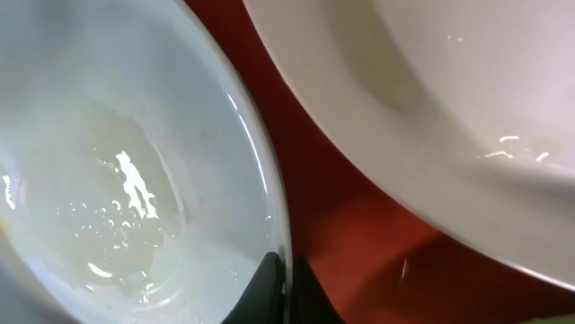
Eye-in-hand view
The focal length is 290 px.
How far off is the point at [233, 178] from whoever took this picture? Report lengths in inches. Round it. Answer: About 4 in
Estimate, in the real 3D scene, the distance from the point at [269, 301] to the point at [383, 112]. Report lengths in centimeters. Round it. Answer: About 6 cm
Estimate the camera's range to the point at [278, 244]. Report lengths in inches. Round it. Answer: About 4 in
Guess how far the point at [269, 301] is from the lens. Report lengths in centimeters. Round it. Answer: About 6 cm
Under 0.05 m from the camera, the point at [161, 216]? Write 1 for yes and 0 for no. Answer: 0
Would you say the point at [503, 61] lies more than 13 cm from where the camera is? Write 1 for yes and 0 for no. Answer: 0
